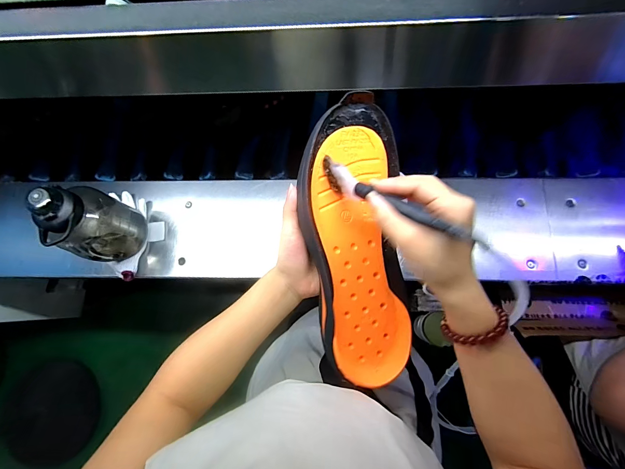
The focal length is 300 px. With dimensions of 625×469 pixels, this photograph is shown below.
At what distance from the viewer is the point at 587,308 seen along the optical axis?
2.314ft

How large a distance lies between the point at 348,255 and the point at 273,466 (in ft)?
0.653

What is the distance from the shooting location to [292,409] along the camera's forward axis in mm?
247

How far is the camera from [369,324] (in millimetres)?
339

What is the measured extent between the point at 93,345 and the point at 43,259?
0.815m

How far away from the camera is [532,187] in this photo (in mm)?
667

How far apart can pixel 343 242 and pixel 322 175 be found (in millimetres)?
77

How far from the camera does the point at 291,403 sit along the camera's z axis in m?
0.256

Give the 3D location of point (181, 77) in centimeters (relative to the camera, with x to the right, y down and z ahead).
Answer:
(-27.9, -33.5, 63.3)

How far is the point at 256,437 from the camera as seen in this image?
20.9cm

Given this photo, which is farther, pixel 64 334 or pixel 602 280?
pixel 64 334

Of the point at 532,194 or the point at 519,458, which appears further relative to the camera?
the point at 532,194

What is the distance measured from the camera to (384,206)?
0.254 m

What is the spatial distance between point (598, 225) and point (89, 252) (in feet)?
3.399

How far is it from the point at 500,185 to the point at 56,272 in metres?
1.018

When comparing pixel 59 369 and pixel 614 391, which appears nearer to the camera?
pixel 614 391

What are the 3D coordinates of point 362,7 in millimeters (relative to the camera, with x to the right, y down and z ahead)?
(50, -225, 295)

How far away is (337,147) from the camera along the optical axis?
0.323m

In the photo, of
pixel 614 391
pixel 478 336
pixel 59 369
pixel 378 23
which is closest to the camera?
pixel 478 336

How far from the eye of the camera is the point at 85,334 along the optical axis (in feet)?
4.260

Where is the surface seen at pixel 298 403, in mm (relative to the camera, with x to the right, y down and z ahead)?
(-12, 146, 257)

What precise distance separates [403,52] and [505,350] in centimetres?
74.7

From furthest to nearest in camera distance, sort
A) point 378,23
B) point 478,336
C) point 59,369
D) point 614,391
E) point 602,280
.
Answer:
point 59,369 → point 602,280 → point 614,391 → point 378,23 → point 478,336
